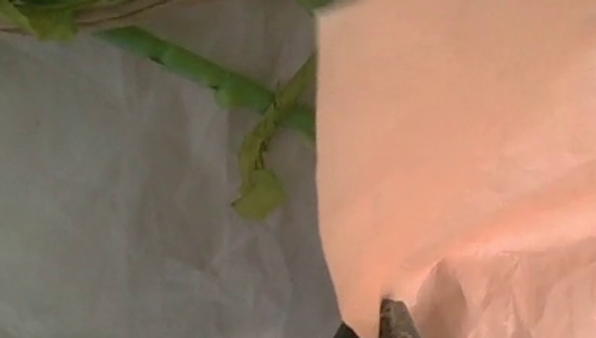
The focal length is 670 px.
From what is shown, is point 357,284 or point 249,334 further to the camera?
point 249,334

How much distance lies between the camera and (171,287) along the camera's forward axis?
5.59 inches

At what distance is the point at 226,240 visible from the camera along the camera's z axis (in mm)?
143

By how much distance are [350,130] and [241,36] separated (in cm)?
3.1

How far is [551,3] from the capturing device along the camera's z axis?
0.417 feet

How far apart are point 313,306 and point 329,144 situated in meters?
0.052

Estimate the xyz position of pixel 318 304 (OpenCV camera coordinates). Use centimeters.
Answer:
(0.5, 3.1, 15.3)

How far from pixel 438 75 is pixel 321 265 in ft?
0.173

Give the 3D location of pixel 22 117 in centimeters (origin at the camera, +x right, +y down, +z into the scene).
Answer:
(-4.8, -0.9, 12.6)

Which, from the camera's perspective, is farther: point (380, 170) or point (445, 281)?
point (445, 281)

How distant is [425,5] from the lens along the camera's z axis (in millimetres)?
116

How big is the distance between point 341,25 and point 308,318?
0.072 meters

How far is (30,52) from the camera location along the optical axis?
0.405 feet

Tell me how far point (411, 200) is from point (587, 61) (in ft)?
0.159

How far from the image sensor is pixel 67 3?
0.119 meters

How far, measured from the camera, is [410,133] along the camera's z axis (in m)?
0.124

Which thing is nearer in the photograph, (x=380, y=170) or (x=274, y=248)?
(x=380, y=170)

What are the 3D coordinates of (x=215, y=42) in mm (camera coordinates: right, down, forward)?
(-15, -23, 131)

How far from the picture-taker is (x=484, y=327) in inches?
5.86

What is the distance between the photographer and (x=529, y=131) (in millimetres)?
138

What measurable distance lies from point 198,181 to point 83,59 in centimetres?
3.0
